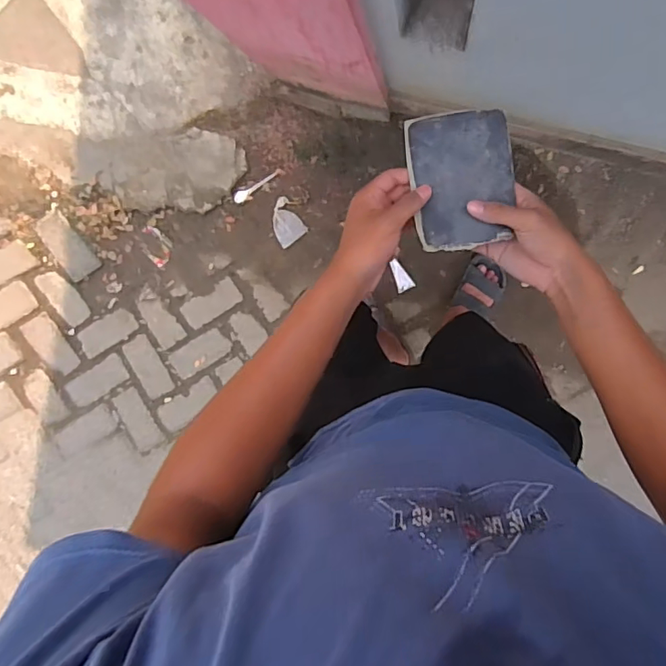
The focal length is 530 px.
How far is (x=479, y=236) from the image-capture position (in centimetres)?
53.5

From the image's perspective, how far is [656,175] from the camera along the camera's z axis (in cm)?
131.8

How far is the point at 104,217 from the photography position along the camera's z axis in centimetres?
163.5

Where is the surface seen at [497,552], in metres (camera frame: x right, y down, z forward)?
(0.079, 0.103, 0.257)

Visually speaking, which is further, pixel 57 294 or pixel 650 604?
pixel 57 294

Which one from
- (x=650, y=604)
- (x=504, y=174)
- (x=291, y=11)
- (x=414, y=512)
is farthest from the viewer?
(x=291, y=11)

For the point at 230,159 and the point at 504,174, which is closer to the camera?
the point at 504,174

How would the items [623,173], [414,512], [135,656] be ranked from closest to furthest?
[135,656]
[414,512]
[623,173]

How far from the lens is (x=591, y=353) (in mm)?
501

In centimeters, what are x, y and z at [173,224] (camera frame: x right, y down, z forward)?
(-46.3, -32.7, 161.4)

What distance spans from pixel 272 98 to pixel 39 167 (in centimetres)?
72.0

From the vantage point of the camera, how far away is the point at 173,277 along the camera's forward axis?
1.667 meters

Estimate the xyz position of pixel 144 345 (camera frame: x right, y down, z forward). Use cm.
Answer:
(-56.3, 2.7, 172.3)

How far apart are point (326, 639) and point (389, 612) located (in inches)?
1.09

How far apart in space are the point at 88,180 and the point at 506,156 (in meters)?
1.401

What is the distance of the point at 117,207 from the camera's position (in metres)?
1.620

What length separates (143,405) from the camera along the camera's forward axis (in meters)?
1.744

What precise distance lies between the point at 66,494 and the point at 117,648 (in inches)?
68.44

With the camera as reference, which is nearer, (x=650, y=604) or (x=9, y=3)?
(x=650, y=604)

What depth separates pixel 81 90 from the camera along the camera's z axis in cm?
151.1

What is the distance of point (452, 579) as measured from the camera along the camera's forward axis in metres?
0.246

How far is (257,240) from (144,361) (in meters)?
0.520

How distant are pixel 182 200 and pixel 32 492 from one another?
105.5cm
